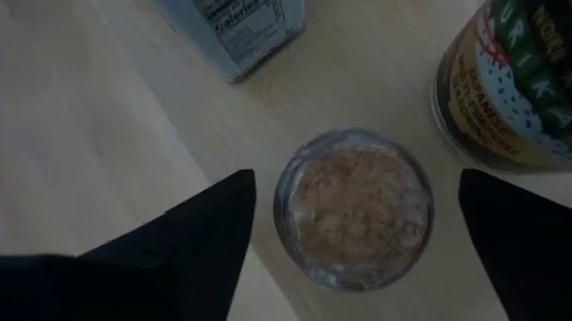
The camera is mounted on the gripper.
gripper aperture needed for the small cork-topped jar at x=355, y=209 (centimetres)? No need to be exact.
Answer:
6 centimetres
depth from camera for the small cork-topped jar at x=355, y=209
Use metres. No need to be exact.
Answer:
0.13 metres
